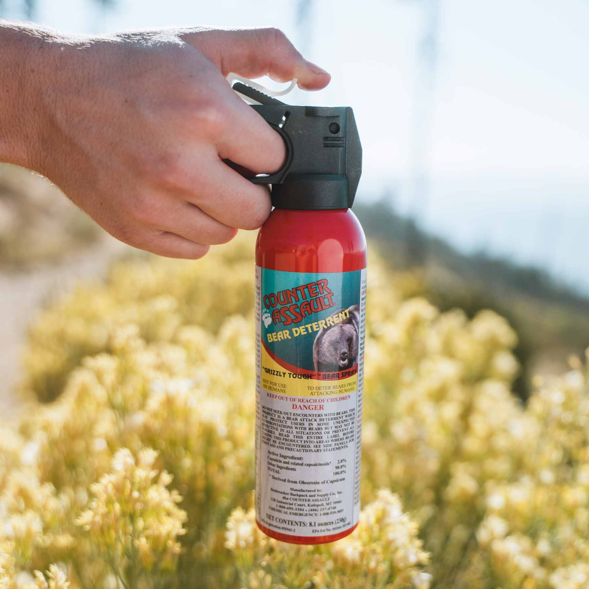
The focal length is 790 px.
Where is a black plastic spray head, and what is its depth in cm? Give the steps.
Position in the image: (312, 152)
Opposite edges: (240, 82), (346, 208)
Apparent size = sqrt((346 - 240)^2 + (208 - 82)^2) = 165 px
Real size: about 7.9 cm
Distance from the camera = focal length * real size / apparent size = 790 * 7.9 / 165 = 37.8 cm
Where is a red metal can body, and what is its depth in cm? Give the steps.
Position in the image: (310, 256)
Opposite edges: (303, 543), (312, 211)
Apparent size = sqrt((312 - 303)^2 + (543 - 211)^2) = 332 px
Real size: about 15.9 cm
Distance from the camera = focal length * real size / apparent size = 790 * 15.9 / 332 = 37.8 cm
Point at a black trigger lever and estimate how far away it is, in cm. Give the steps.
Position in the image: (255, 94)
Opposite edges: (232, 85), (285, 105)
Apparent size = sqrt((285 - 232)^2 + (105 - 85)^2) = 57 px
Real size: about 2.7 cm
Distance from the camera = focal length * real size / apparent size = 790 * 2.7 / 57 = 37.4 cm
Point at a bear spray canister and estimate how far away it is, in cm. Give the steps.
Position in the image: (310, 327)
Opposite edges: (307, 542), (314, 108)
Apparent size = sqrt((314 - 307)^2 + (542 - 108)^2) = 434 px
Real size: about 21.1 cm
Distance from the camera = focal length * real size / apparent size = 790 * 21.1 / 434 = 38.4 cm
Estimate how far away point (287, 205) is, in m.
0.384
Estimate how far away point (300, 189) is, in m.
0.381
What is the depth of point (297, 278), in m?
0.378
